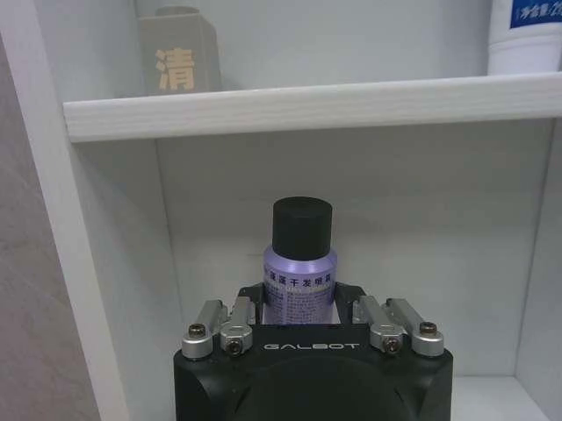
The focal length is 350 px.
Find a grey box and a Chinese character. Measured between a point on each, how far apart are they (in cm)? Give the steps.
Grey box: at (178, 39), depth ≈ 15.6 cm
Chinese character: at (176, 63), depth ≈ 16.0 cm
Gap across the image ≈ 1.0 cm
Depth gap = 16.0 - 15.6 = 0.4 cm
Distance = sqrt(gap across the image^2 + depth gap^2) = sqrt(1.0^2 + 0.4^2) = 1.1 cm
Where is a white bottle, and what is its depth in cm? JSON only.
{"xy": [525, 26], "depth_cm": 16.0}
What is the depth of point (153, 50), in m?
0.158
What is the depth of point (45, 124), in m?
0.136
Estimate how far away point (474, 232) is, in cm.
22.9
